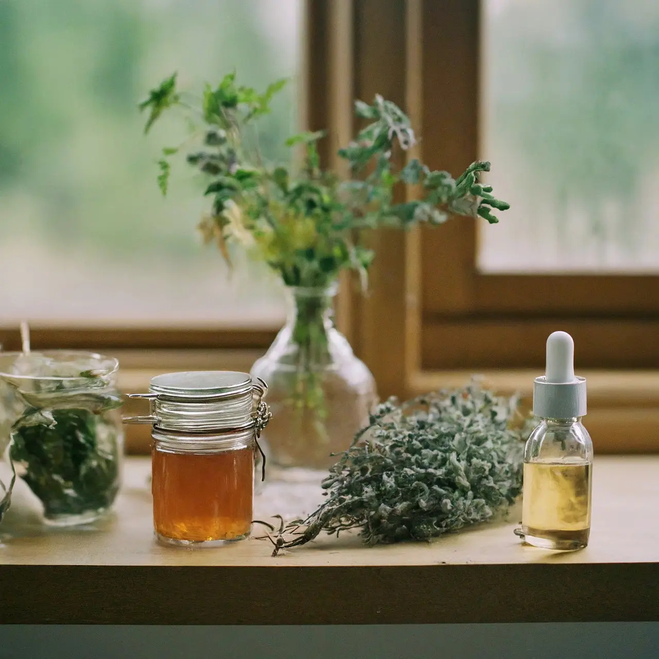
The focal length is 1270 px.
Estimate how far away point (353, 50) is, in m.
0.801
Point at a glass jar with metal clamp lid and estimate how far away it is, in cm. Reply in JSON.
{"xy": [204, 454], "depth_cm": 61.6}
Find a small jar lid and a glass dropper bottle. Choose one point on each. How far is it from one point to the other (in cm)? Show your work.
Small jar lid: pixel (202, 384), depth: about 63.5 cm
Glass dropper bottle: pixel (557, 456), depth: about 60.8 cm
Offset in the image plane: about 17.6 cm
Depth offset = 63.5 - 60.8 = 2.7 cm
Total distance = sqrt(offset in the image plane^2 + depth offset^2) = sqrt(17.6^2 + 2.7^2) = 17.8 cm
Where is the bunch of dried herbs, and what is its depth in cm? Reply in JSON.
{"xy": [421, 470], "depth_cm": 61.8}
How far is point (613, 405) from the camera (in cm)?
81.8
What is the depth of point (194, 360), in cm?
84.7
